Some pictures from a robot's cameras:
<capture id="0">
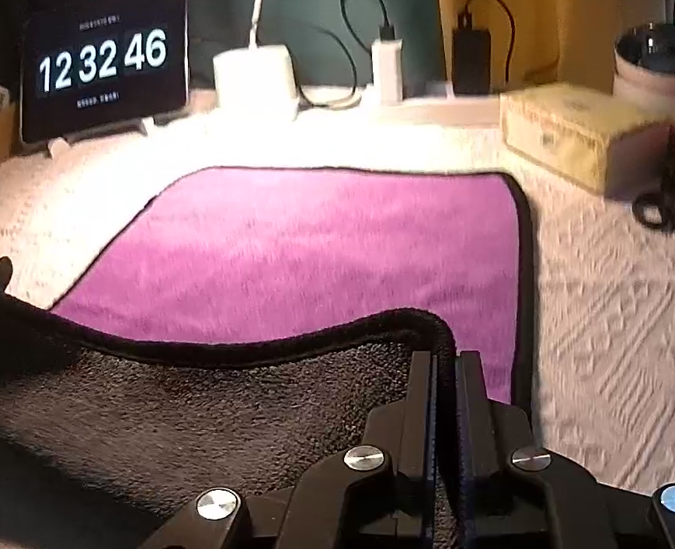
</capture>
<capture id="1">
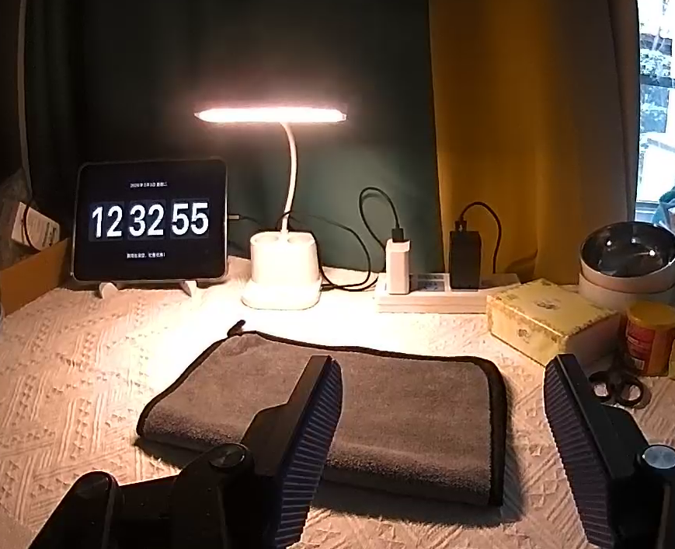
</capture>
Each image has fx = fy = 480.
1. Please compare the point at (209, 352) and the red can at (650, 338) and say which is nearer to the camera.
the red can at (650, 338)
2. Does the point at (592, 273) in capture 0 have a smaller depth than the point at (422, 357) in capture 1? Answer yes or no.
yes
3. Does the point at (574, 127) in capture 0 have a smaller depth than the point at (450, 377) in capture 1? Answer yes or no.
yes
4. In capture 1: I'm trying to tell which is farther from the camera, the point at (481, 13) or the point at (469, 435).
the point at (481, 13)
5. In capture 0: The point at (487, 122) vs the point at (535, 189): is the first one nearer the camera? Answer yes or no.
no
